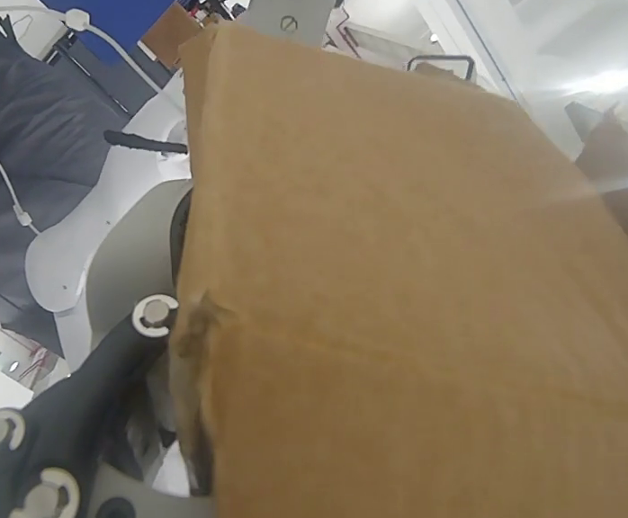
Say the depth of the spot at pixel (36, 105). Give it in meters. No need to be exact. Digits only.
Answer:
0.55
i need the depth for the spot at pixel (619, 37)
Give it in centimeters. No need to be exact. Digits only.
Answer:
495
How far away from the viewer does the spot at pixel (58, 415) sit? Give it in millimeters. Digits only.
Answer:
63
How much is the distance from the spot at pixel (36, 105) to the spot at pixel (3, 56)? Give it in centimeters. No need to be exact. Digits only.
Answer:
9
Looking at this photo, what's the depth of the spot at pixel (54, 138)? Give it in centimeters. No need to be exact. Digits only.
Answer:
56
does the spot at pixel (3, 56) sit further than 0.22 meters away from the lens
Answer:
Yes
